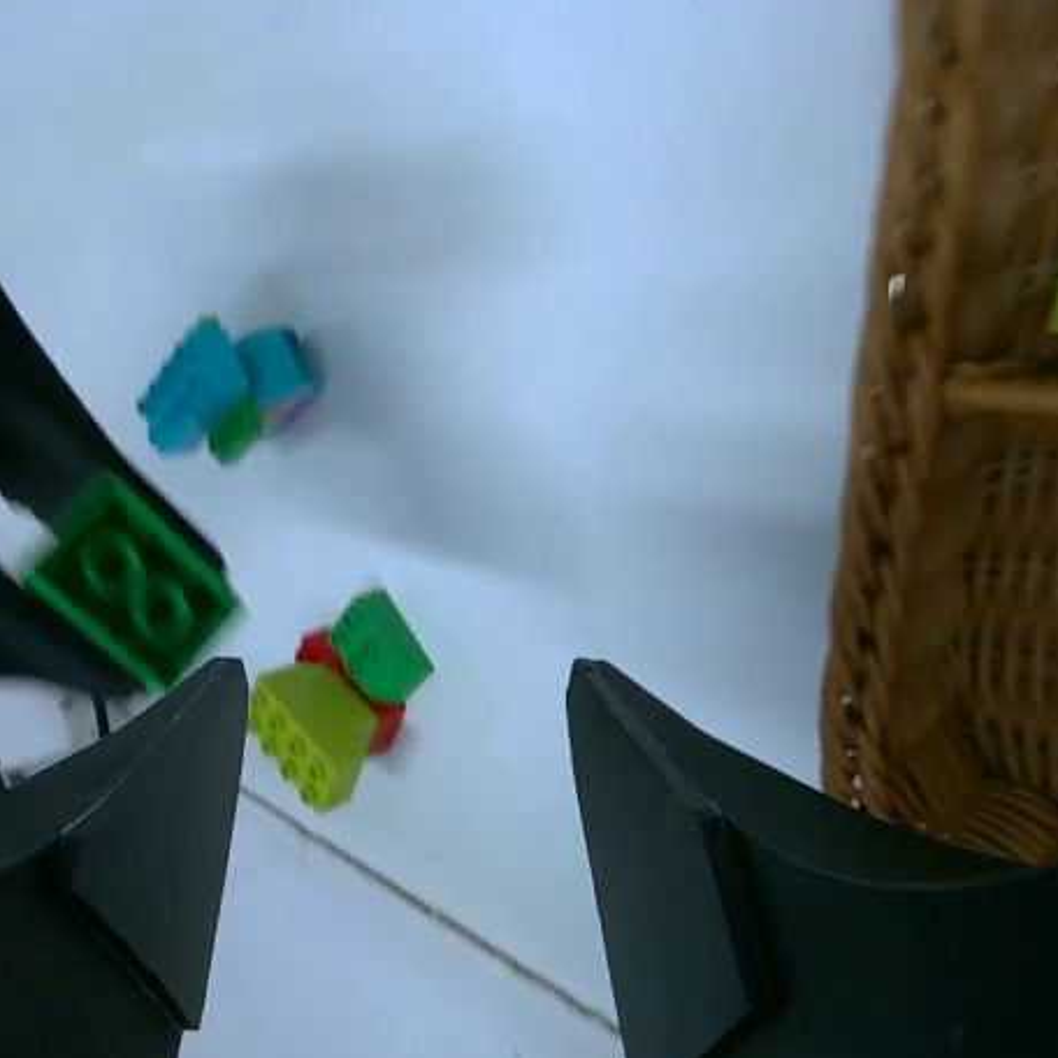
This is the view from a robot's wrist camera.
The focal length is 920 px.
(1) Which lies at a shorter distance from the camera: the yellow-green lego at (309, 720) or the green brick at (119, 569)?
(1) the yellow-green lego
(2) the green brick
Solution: 2
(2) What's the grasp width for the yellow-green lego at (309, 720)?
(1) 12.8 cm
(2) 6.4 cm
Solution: 2
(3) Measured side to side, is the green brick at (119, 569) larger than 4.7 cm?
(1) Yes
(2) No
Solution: 2
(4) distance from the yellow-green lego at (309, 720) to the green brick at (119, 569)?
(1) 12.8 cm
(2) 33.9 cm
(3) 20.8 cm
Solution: 3
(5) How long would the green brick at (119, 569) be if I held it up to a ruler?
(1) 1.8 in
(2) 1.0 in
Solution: 1
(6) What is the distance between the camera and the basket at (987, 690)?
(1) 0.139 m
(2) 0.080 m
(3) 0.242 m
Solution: 3
